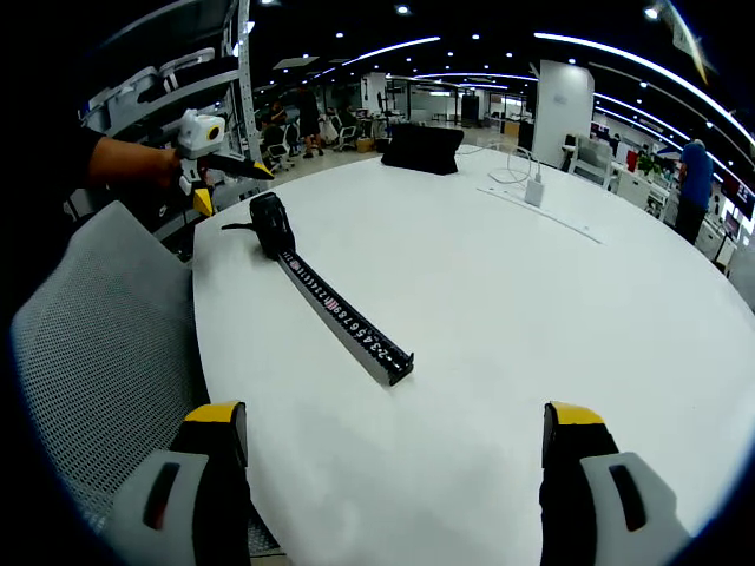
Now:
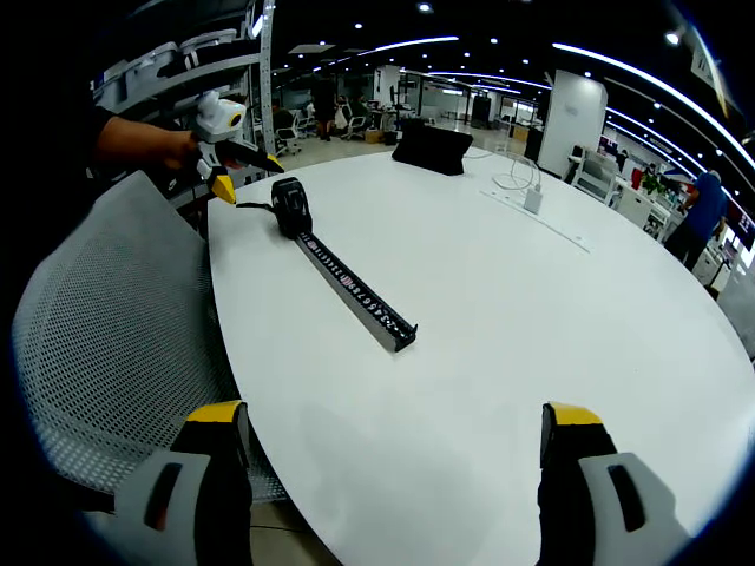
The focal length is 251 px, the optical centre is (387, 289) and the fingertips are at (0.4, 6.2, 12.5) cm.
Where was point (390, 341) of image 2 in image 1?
[383, 374]
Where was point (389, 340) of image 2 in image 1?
[382, 373]
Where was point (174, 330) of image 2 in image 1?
[157, 363]
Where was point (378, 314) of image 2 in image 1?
[367, 341]
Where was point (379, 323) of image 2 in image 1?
[369, 353]
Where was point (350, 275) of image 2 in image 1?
[335, 297]
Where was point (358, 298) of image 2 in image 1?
[344, 324]
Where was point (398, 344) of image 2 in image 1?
[392, 378]
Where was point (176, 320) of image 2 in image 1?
[160, 353]
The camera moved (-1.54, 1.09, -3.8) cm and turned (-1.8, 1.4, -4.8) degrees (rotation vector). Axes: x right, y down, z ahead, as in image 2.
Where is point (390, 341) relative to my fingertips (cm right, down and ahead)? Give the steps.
In image 1: (383, 374)
Lens distortion: small
Corrected for the turn = (383, 374) rotated by (1.8, -1.4, 4.8) degrees = (370, 365)
Disparity in y = 365 - 341 = 24 px
Pixels from centre = 365 - 289 = 76 px
Depth = (focal length * move down - pixels from centre * move ahead) / disparity = (251 * 1.09 - 76 * (-3.8)) / 24 = (273.59 - (-288.8)) / 24 = 562.39 / 24 = 23.4 cm
Right of the camera = (x - centre x) * depth / focal length = (390 - 387) * 23.4 / 251 = 0.3 cm
Down from the camera = (y - centre y) * depth / focal length = (341 - 289) * 23.4 / 251 = 4.8 cm
From the fingertips = (right, down, depth) - fingertips = (0.3, 4.8, 23.4) - (0.4, 6.2, 12.5) = (-0.1, -1.4, 10.9) cm
Between the fingers? no
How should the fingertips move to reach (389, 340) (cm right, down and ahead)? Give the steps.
In image 1: (382, 373)
Lens distortion: too large to triangulate
Estimated depth ≈ 22.8 cm
Right of the camera = (x - centre x) * depth / focal length = (389 - 387) * 22.8 / 251 = 0.2 cm
Down from the camera = (y - centre y) * depth / focal length = (340 - 289) * 22.8 / 251 = 4.6 cm
From the fingertips = (right, down, depth) - fingertips = (0.2, 4.6, 22.8) - (0.4, 6.2, 12.5) = (-0.2, -1.6, 10.3) cm
Between the fingers? no
